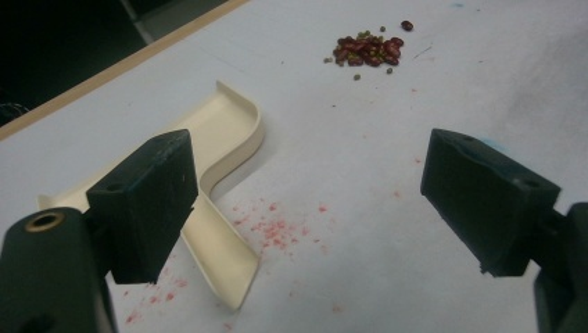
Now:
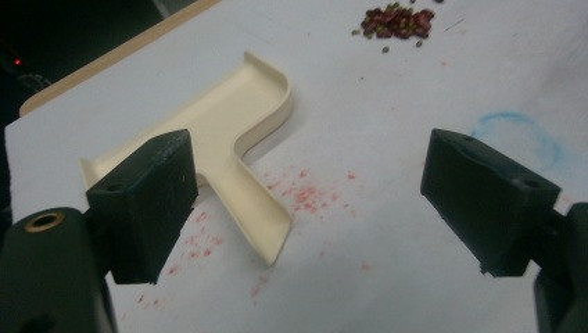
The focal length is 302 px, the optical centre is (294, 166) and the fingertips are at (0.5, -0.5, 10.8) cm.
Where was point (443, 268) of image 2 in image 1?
[418, 307]
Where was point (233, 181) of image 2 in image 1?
[198, 218]
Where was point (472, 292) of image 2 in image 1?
out of view
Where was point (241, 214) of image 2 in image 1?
[205, 254]
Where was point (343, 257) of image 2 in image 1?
[313, 298]
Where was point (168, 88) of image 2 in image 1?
[138, 119]
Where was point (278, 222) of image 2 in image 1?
[244, 261]
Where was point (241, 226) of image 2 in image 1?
[203, 268]
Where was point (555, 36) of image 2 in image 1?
[518, 62]
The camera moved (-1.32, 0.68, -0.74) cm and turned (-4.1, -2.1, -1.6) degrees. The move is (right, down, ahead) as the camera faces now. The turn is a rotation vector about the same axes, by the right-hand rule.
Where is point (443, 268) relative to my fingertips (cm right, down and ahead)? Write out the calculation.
Match in image 1: (418, 307)
Lens distortion: small
Without the rotation = (418, 307) rotated by (4.1, 2.1, 1.6) degrees = (423, 287)
Shift in x = 423 - 443 = -20 px
Pixels from centre = 423 - 294 = 129 px
Depth = (focal length × move right - pixels from centre × move ahead) / shift = (302 × (-1.32) - 129 × (-0.74)) / (-20) = (-398.64 - (-95.46)) / (-20) = -303.18 / (-20) = 15.2 cm
Right of the camera = (x - centre x) × depth / focal length = (443 - 294) × 15.2 / 302 = 7.5 cm
Down from the camera = (y - centre y) × depth / focal length = (268 - 166) × 15.2 / 302 = 5.1 cm
From the fingertips = (right, down, depth) - fingertips = (7.5, 5.1, 15.2) - (0.5, -0.5, 10.8) = (7.0, 5.6, 4.4) cm
Is that point where the fingertips would close? no
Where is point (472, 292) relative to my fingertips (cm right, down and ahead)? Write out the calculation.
Match in image 1: out of view, so can't triangulate
Estimated depth ≈ 14.1 cm
Right of the camera = (x - centre x) × depth / focal length = (472 - 294) × 14.1 / 302 = 8.3 cm
Down from the camera = (y - centre y) × depth / focal length = (292 - 166) × 14.1 / 302 = 5.9 cm
From the fingertips = (right, down, depth) - fingertips = (8.3, 5.9, 14.1) - (0.5, -0.5, 10.8) = (7.8, 6.4, 3.3) cm
Is that point where the fingertips would close? no
